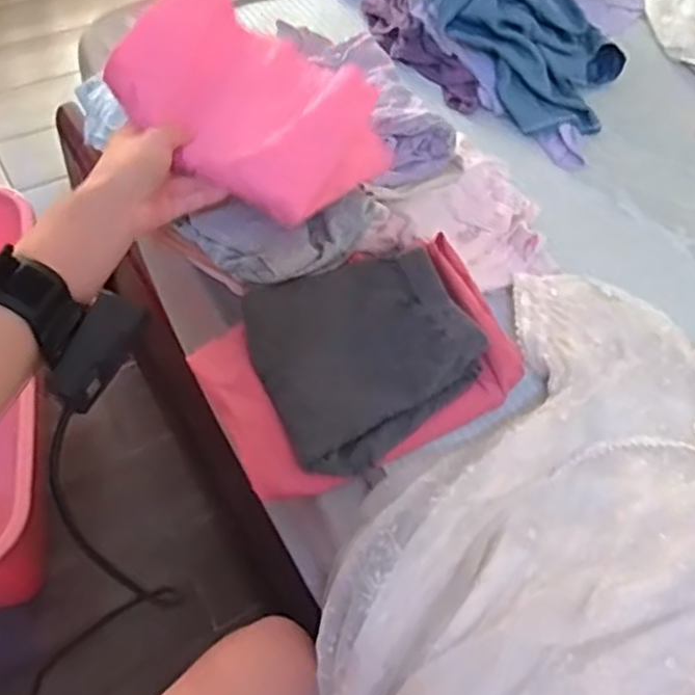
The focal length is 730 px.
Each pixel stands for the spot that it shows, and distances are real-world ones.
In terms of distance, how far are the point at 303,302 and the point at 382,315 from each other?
66mm

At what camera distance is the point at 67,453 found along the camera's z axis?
1.134m

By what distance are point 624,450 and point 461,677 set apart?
229mm

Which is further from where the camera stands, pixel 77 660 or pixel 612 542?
pixel 77 660

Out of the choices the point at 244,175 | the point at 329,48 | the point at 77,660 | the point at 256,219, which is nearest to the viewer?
the point at 244,175

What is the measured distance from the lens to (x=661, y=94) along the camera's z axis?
2.916 ft

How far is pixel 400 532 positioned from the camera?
54.9cm

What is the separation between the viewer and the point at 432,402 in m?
0.592

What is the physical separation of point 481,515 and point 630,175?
0.459m

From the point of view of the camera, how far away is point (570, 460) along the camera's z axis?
608 millimetres

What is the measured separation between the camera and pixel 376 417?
57.6cm

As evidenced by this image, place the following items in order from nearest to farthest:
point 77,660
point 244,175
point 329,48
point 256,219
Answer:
point 244,175 < point 256,219 < point 329,48 < point 77,660

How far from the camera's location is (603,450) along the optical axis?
0.611 meters

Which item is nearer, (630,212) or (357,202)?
(357,202)

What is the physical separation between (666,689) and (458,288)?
1.057 feet

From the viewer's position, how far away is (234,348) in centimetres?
59.3

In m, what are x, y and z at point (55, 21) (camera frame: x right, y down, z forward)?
(-0.683, -0.764, 1.645)

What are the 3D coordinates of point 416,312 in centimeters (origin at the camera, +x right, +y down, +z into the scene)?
(5.6, -3.1, 60.7)

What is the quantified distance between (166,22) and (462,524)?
439 mm

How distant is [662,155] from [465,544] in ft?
1.782

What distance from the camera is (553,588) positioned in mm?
542

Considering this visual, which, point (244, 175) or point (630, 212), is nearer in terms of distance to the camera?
point (244, 175)

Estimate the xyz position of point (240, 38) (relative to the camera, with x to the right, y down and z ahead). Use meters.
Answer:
(-0.087, -0.251, 0.575)
